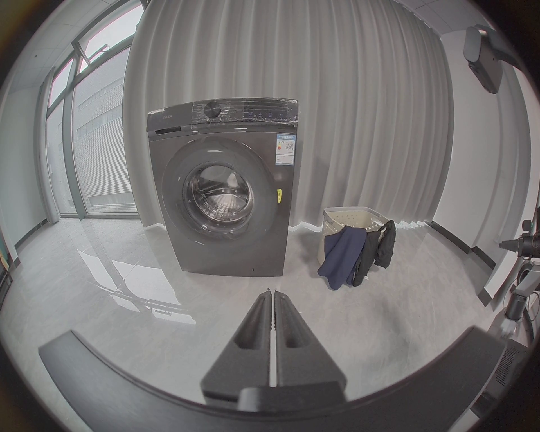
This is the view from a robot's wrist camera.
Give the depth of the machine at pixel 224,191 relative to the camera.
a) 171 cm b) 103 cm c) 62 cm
c) 62 cm

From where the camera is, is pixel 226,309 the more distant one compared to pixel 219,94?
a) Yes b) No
b) No

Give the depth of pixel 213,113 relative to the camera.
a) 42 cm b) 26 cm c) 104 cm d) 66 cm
a) 42 cm

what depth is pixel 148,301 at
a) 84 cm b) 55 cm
b) 55 cm

